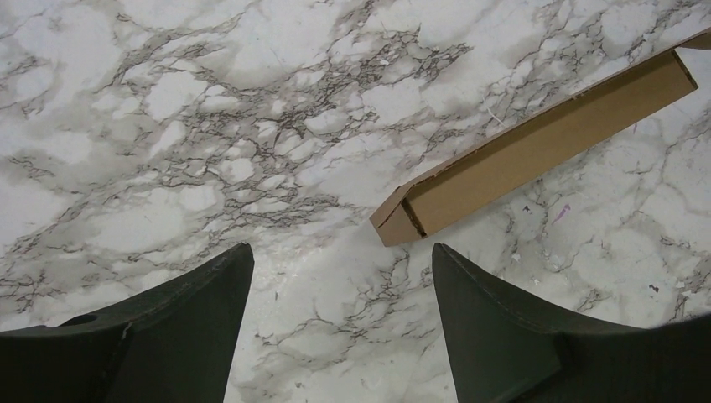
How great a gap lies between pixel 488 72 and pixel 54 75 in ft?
1.354

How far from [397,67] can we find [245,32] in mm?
153

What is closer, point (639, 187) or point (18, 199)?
point (18, 199)

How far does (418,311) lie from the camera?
316 millimetres

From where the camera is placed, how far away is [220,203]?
32.2 cm

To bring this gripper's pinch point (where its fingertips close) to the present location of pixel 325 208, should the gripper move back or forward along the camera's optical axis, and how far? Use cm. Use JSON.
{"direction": "forward", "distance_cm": 17.8}

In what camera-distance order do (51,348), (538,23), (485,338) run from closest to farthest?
(51,348), (485,338), (538,23)

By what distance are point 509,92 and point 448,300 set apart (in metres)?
0.296

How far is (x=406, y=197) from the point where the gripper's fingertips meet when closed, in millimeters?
63

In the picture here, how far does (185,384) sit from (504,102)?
35.5 centimetres

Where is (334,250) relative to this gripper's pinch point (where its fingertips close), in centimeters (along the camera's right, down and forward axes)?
(-1.5, 2.1, 17.2)

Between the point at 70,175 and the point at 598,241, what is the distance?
0.483 m

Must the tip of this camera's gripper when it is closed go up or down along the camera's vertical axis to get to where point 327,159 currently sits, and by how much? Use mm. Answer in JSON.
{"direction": "up", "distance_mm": 62}

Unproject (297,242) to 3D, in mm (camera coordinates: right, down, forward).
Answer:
(-54, 32, 320)

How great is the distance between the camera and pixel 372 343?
309 millimetres

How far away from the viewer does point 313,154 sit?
33.5 centimetres

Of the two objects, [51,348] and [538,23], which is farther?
[538,23]

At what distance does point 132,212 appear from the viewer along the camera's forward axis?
0.316 meters

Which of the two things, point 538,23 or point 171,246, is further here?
point 538,23

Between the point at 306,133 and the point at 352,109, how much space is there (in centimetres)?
5.0

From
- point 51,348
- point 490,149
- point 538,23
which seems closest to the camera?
point 51,348

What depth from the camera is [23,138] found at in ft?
1.056

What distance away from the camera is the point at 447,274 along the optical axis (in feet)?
0.411

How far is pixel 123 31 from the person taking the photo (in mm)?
345

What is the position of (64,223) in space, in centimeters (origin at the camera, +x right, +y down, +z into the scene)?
(-25.5, 1.6, 31.2)

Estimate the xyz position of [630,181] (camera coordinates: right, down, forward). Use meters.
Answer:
(0.263, -0.023, 0.348)

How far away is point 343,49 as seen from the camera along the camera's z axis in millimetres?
355
